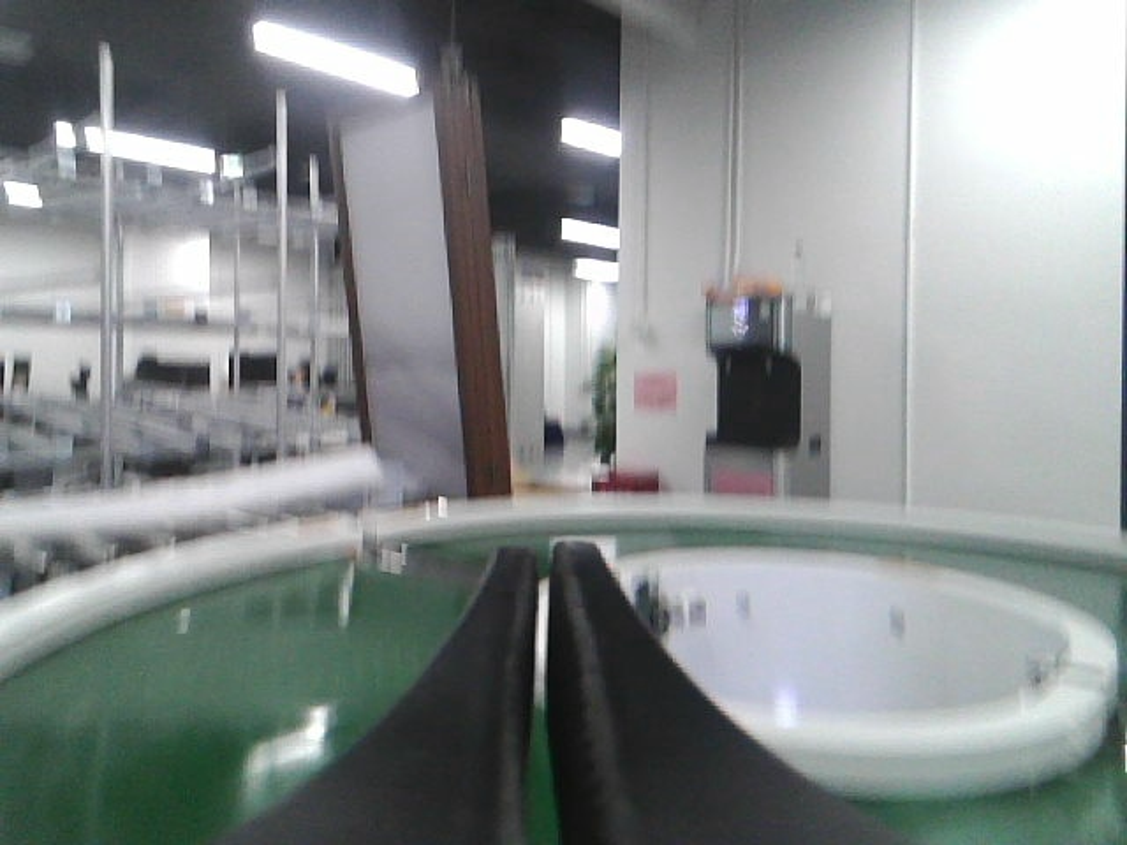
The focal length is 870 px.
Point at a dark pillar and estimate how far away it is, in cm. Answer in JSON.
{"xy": [467, 284], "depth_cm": 204.1}
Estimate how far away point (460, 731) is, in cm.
7.3
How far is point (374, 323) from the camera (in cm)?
231.4
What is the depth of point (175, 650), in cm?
85.1
